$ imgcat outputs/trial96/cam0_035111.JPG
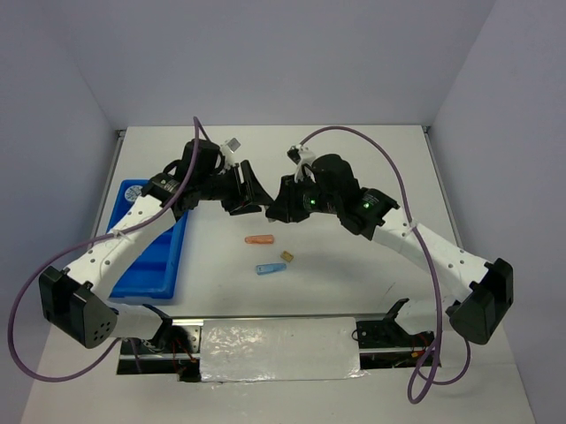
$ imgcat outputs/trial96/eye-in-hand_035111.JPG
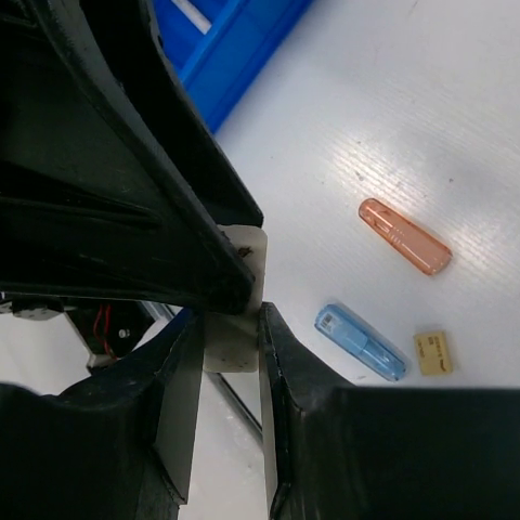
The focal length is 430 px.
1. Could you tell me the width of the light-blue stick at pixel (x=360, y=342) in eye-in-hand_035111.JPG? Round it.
3 cm
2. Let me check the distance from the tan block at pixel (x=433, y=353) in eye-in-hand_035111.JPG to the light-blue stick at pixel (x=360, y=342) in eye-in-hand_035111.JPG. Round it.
6 cm
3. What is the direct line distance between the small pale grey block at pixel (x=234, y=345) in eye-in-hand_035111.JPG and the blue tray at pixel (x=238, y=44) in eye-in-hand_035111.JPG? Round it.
35 cm
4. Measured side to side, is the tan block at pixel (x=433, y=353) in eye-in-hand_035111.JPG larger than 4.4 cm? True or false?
false
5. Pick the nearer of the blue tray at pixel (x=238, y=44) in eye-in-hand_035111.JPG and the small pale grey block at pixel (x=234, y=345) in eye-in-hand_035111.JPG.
the small pale grey block
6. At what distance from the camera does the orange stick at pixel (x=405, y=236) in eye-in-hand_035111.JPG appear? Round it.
34 cm
